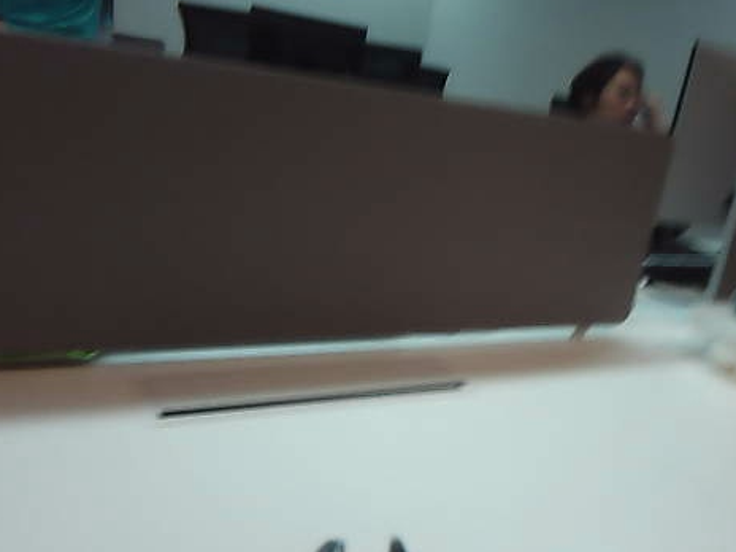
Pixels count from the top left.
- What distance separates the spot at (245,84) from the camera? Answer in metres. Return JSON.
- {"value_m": 0.80}
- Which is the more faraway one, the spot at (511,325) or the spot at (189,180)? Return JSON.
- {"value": "spot at (511,325)"}
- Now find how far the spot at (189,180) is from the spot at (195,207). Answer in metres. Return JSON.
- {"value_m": 0.03}
